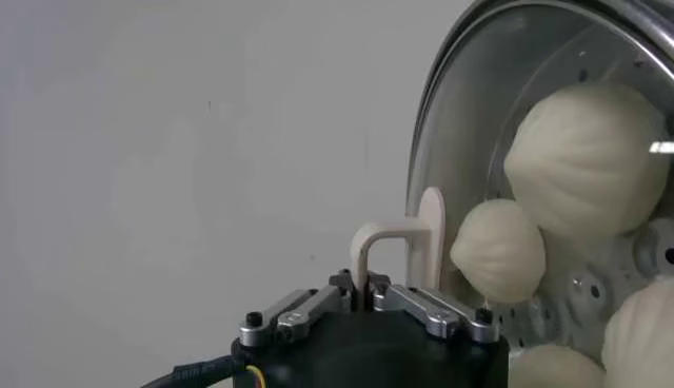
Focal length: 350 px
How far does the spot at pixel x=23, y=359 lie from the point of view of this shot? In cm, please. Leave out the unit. 53.6
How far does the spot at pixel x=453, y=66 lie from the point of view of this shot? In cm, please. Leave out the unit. 24.2
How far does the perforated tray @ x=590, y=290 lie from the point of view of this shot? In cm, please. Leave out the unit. 20.0
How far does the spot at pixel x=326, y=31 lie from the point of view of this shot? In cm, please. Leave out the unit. 46.6
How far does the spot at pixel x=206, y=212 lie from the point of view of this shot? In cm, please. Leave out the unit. 51.5
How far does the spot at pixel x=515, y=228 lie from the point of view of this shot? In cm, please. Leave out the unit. 24.0
